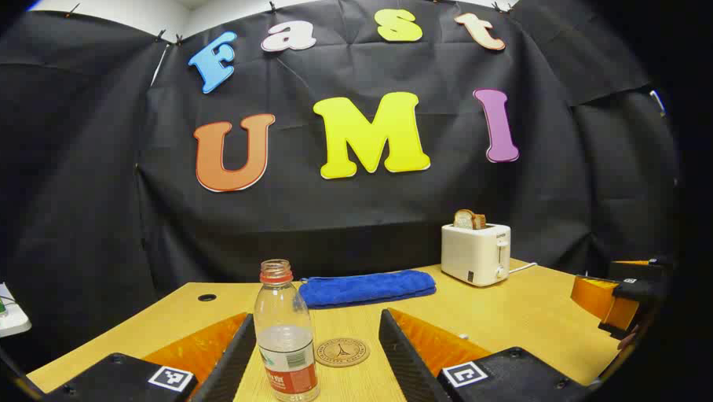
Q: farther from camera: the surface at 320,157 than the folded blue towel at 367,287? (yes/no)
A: Yes
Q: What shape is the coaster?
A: Round and flat
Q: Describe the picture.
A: A gripper faces a wooden table with an open plastic bottle, a coaster, a blue cloth and a white toaster holding bread, in front of a black backdrop with colourful letters.
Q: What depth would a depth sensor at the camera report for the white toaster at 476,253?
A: 55.0 centimetres
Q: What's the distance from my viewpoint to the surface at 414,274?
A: 59.6 centimetres
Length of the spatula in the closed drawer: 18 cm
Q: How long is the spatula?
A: 18 cm
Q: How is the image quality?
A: Brightly lit, slightly soft, with fisheye distortion
